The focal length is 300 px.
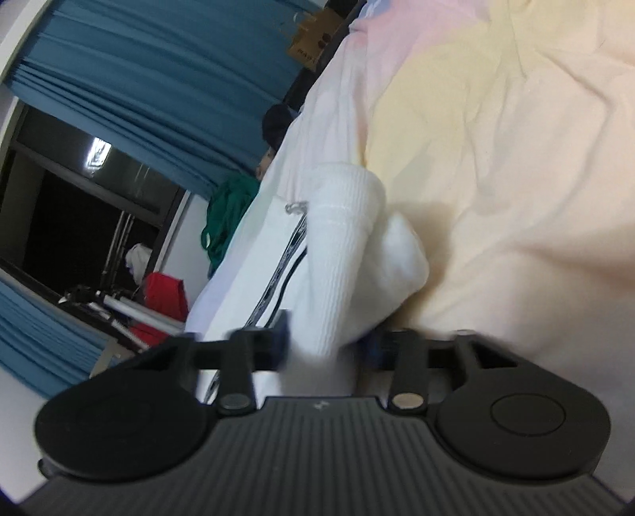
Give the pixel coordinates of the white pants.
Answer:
[337, 254]

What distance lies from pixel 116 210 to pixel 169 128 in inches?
27.36

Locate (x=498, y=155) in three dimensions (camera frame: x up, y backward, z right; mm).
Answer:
(44, -115, 81)

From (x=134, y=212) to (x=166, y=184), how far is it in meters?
0.278

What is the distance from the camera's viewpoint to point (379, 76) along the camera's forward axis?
25.1cm

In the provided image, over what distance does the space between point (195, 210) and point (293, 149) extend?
1.344m

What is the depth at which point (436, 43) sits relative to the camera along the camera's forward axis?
0.187m

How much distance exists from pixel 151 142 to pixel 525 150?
1630mm

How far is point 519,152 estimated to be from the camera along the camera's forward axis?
0.341 ft

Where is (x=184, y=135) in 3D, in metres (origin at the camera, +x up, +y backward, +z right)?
(0.602, -1.355, -0.729)

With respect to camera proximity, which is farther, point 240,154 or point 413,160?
point 240,154

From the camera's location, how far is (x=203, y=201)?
1.538 meters

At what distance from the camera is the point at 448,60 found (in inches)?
6.63

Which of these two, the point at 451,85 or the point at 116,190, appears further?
the point at 116,190

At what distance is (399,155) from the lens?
0.614 ft

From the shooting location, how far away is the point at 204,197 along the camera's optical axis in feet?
4.677

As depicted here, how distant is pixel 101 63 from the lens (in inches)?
43.93

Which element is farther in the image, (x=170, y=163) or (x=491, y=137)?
(x=170, y=163)
